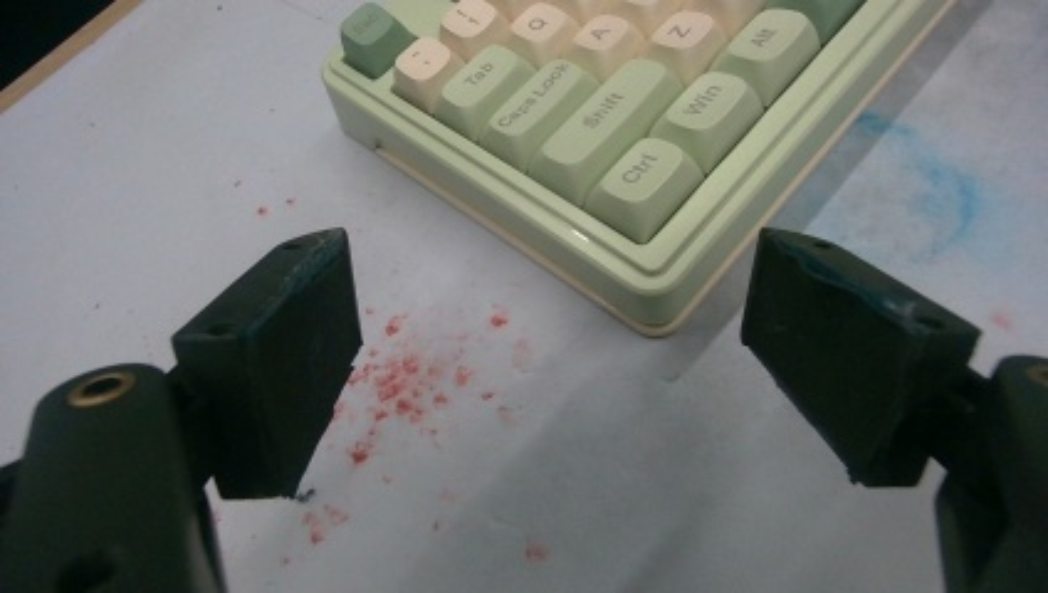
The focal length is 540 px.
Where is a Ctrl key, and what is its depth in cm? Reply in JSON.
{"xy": [653, 179], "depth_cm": 11.7}
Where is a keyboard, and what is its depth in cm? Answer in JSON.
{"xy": [616, 124], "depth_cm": 12.6}
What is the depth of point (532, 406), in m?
0.13
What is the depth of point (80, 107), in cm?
27.8
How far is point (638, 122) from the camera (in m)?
0.13
